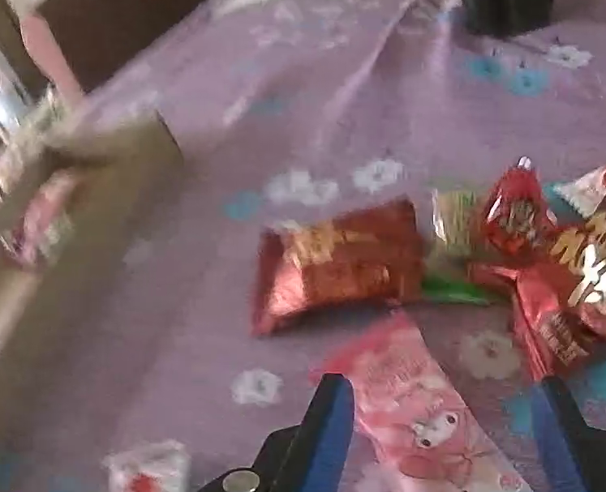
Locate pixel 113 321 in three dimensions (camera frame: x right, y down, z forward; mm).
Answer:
(-107, 40, 263)

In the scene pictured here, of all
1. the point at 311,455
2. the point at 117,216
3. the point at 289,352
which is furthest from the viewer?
the point at 117,216

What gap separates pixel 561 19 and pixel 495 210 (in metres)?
0.19

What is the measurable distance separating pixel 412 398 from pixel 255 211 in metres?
0.15

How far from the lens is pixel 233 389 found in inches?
7.68

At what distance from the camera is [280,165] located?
0.28 meters

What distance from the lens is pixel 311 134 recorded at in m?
0.29

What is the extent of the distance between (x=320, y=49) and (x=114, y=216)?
201 millimetres

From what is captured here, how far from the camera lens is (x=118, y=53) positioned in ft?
4.60

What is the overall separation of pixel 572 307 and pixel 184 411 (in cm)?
15.6

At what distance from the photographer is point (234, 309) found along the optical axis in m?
0.23

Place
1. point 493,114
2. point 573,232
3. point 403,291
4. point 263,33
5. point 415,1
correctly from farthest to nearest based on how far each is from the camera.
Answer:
point 263,33 > point 415,1 > point 493,114 > point 403,291 > point 573,232

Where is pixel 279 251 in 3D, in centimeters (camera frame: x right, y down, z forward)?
(-1.0, 0.2, 21.7)

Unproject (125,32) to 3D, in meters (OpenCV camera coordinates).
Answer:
(-0.592, -0.647, 1.400)

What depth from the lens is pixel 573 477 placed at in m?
0.07

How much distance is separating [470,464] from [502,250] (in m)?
0.07

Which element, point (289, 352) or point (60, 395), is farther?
point (60, 395)

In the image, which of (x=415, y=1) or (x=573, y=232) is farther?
(x=415, y=1)

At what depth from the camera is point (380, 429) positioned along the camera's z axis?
147 millimetres

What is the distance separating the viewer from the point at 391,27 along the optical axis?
1.119ft

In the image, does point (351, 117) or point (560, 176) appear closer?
point (560, 176)

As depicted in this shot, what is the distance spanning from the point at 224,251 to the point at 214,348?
0.06m

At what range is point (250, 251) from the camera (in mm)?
246
